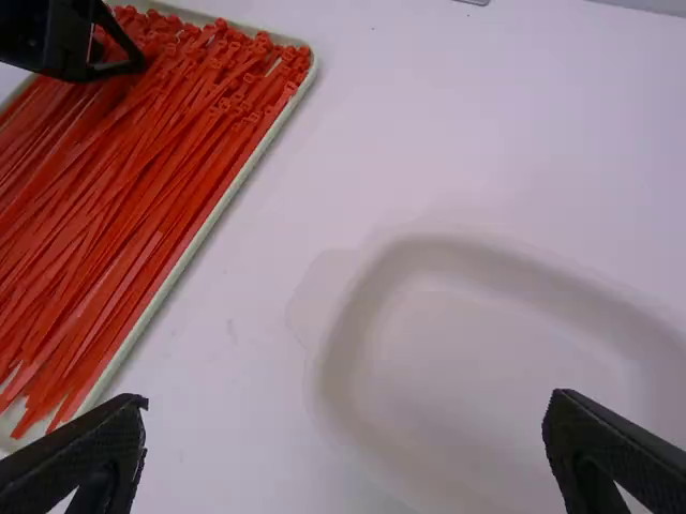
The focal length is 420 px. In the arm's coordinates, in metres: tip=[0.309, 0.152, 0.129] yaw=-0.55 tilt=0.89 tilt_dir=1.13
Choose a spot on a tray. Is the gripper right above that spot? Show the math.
Tray: at (13, 414)
Where the gripper would land: (386, 438)
Error right in the picture ≈ -0.241 m
Error up in the picture ≈ 0.016 m
Picture right, in the arm's axes = (cos(yaw), sin(yaw)) = (cos(-0.55), sin(-0.55)) = (0.853, -0.523)
Picture up, in the arm's axes = (-sin(yaw), cos(yaw)) = (0.523, 0.853)
Move = error right × picture right + error up × picture up = -0.241 × (0.853, -0.523) + 0.016 × (0.523, 0.853) = (-0.197, 0.140) m
New position = tip + move = (0.309, 0.152) + (-0.197, 0.140) = (0.112, 0.292) m
Distance to move = √((-0.197)² + 0.140²) = 0.242 m
Lined up (within 0.02 m)? 0.242 ≥ 0.02, so no
